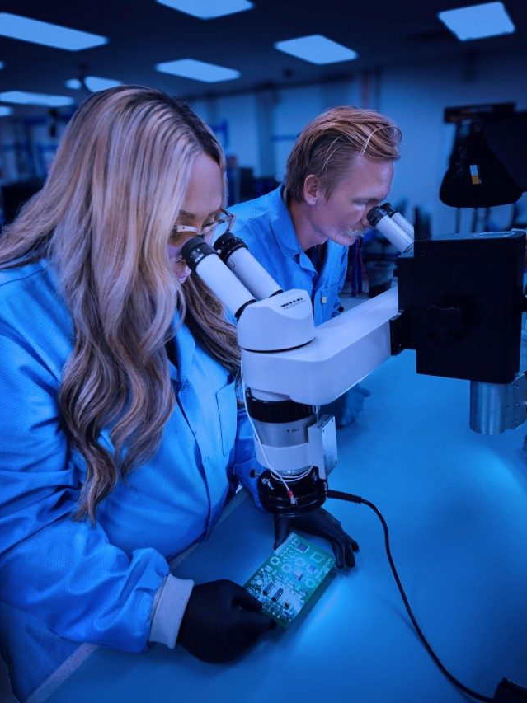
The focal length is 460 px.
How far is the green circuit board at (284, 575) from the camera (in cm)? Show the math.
Endpoints: (324, 547), (265, 612)
True size ≈ 14.9 cm
Apparent size = √((324 - 265)² + (612 - 547)²) = 88 px
Depth = focal length · true size / apparent size = 460 · 14.9 / 88 = 77.9 cm
